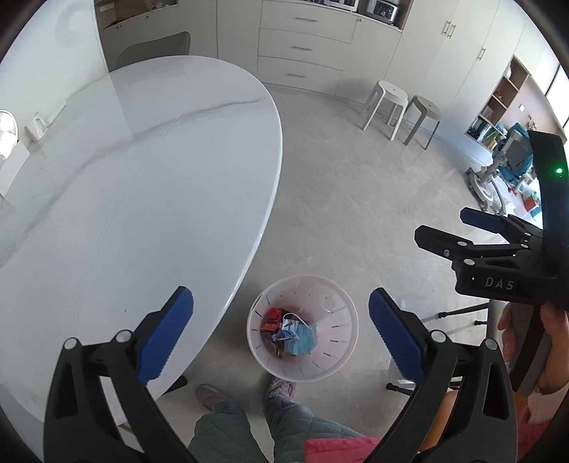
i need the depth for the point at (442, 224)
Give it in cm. The camera is 131.4 cm from the point at (442, 224).
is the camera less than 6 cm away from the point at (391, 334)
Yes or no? No.
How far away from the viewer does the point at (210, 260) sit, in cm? 26.6 cm, roughly.
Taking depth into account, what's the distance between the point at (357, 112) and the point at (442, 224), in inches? Roughly 50.7 in in a straight line.
